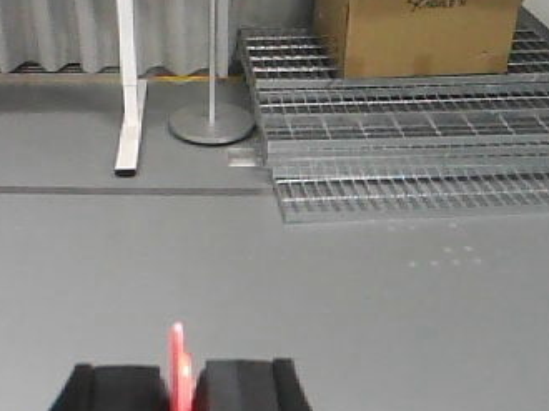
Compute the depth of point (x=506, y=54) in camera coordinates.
roughly 2.4 meters
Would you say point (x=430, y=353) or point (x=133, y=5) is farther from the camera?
point (x=133, y=5)
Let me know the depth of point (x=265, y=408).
roughly 0.1 meters
